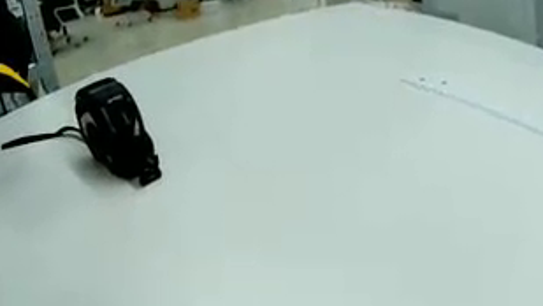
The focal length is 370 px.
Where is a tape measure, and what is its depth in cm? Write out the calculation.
Position in the image: (116, 129)
Endpoints: (94, 83), (135, 181)
Span in the image = √((135 − 94)² + (181 − 83)²) = 106 px
Actual span ≈ 10.6 cm
Distance from the camera = focal length × actual span / span in the image = 370 × 10.6 / 106 = 37.0 cm
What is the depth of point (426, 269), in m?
0.208
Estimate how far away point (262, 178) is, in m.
0.318
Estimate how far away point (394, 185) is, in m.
0.277
